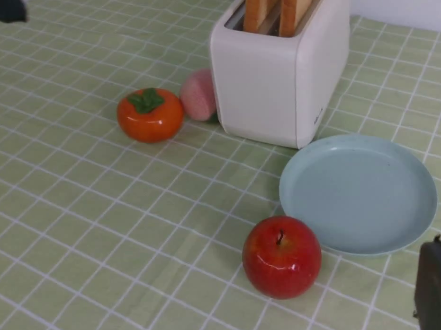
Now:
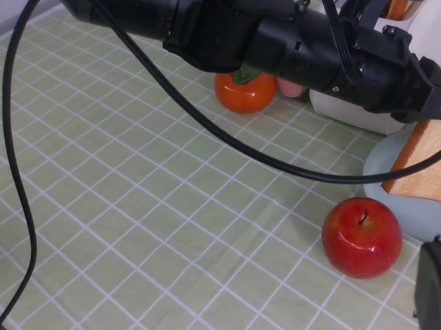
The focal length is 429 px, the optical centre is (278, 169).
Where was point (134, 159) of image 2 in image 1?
[37, 206]
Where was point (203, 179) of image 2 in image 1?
[116, 218]
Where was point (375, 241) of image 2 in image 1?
[294, 259]
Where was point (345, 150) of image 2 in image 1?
[260, 169]
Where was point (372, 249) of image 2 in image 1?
[292, 267]
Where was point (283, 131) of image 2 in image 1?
[196, 156]
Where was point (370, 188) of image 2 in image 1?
[287, 203]
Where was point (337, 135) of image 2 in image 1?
[251, 155]
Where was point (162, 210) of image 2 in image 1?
[72, 258]
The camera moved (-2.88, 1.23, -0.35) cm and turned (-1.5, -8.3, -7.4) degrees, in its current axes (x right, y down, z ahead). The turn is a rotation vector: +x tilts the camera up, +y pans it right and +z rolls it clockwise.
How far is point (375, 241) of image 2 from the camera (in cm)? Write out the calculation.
Match in image 1: (294, 259)
Lens distortion: small
With the camera's turn undone = (294, 259) rotated by (1.5, 8.3, 7.4) degrees = (345, 254)
Disparity in x = 345 − 375 = -30 px
Pixels from centre = 345 − 278 = 67 px
Depth = (focal length × move right − pixels from centre × move ahead) ÷ disparity = (429 × (-2.88) − 67 × (-0.35)) ÷ (-30) = (-1235.52 − (-23.45)) ÷ (-30) = -1212.07 ÷ (-30) = 40.4 cm
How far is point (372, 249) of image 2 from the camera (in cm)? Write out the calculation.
Match in image 1: (292, 267)
Lens distortion: small
With the camera's turn undone = (292, 267) rotated by (1.5, 8.3, 7.4) degrees = (342, 261)
Disparity in x = 342 − 372 = -30 px
Pixels from centre = 342 − 278 = 64 px
Depth = (focal length × move right − pixels from centre × move ahead) ÷ disparity = (429 × (-2.88) − 64 × (-0.35)) ÷ (-30) = (-1235.52 − (-22.4)) ÷ (-30) = -1213.12 ÷ (-30) = 40.4 cm
